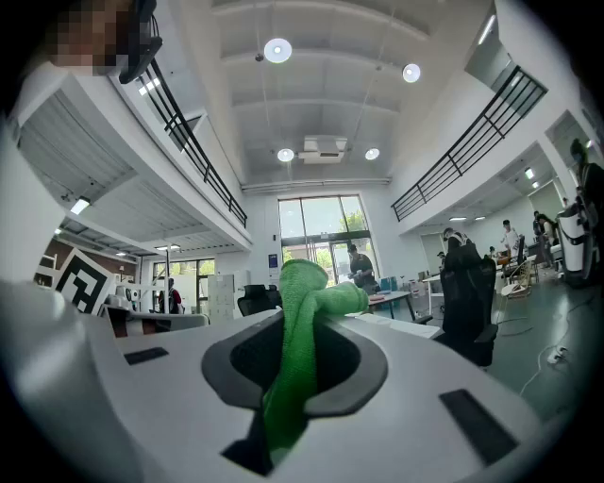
The direct distance between the surface at 271,137 and the surface at 376,126 works out to 3.6 metres.
Between the surface at 410,258 and the surface at 191,188, the lens is nearest to the surface at 191,188.
From the surface at 200,250 to the surface at 191,188 it is 3.4 metres.
